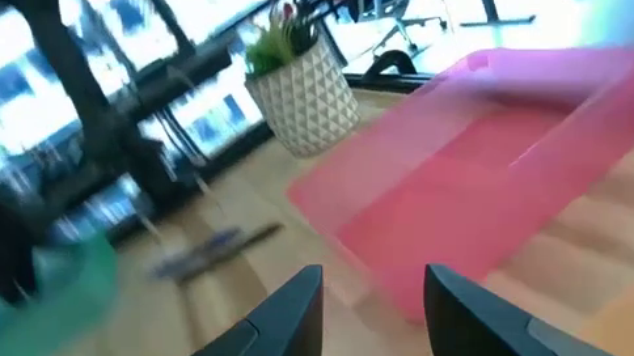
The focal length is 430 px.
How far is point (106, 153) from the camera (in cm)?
64.2
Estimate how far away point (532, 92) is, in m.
0.419
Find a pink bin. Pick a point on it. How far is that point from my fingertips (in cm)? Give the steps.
Where the fingertips would meet: at (380, 281), depth ~ 10.9 cm
Pink bin: at (439, 187), depth ~ 40.7 cm
Forward = object depth - fingertip depth = 40.7 - 10.9 = 29.8 cm
Right of the fingertips ~ 8.5 cm
Down from the fingertips ~ -3.9 cm
Distance = sqrt(forward**2 + right**2 + down**2) = sqrt(29.8**2 + 8.5**2 + (-3.9)**2) = 31.2 cm
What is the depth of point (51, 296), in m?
0.508
